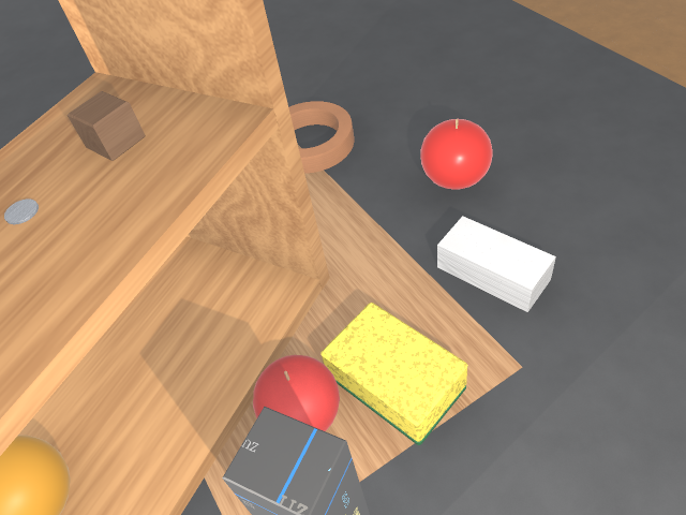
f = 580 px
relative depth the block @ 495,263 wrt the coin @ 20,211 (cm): 15.1
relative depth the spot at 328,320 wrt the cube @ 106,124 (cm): 16.7
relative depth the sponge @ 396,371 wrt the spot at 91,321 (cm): 14.6
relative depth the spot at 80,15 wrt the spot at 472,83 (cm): -32.3
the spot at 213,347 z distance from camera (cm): 52.0
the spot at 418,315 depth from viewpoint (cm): 53.2
